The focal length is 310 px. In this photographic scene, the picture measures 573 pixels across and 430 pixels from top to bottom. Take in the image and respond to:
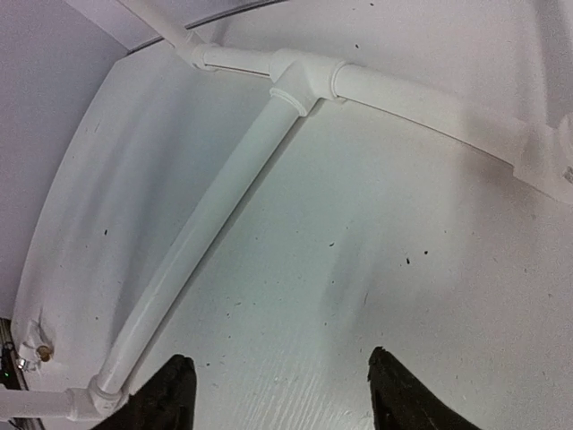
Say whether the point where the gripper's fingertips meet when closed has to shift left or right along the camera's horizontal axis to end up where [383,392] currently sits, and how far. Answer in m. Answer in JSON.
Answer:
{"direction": "right", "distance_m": 0.031}

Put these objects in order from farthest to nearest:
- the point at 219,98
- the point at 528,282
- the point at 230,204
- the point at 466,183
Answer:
the point at 219,98, the point at 230,204, the point at 466,183, the point at 528,282

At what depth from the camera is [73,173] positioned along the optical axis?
48.9 centimetres

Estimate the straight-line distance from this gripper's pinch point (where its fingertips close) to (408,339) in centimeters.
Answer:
8.5

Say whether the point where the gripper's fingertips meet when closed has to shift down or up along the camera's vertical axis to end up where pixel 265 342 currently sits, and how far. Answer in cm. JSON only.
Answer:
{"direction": "down", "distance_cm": 3.0}

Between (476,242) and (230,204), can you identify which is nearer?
(476,242)

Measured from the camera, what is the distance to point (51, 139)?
0.550m

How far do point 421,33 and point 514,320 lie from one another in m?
0.217

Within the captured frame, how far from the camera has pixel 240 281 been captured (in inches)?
8.37

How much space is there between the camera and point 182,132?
1.045 ft

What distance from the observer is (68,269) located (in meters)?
0.377

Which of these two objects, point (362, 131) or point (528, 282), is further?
point (362, 131)

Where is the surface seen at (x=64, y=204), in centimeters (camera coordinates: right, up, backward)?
(-39.3, 2.0, -46.8)

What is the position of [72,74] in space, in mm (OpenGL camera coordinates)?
(-476, 322, -545)

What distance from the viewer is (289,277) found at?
19.5cm

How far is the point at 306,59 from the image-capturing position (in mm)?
213

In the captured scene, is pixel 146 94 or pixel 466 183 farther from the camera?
pixel 146 94

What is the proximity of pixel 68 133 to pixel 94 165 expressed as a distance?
0.259m

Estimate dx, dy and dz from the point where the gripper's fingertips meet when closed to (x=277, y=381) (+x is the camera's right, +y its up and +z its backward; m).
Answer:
(-0.004, -0.052, -0.080)

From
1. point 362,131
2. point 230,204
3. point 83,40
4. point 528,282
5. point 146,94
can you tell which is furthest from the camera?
point 83,40

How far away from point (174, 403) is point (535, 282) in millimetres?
170

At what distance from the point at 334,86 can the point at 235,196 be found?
4.26 inches

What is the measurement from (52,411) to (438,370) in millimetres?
304

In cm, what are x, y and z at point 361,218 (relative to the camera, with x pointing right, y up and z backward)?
(4.9, -0.2, -18.3)

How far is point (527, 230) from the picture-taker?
0.129 meters

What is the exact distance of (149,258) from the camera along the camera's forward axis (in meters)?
0.276

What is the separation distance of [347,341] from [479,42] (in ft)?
0.755
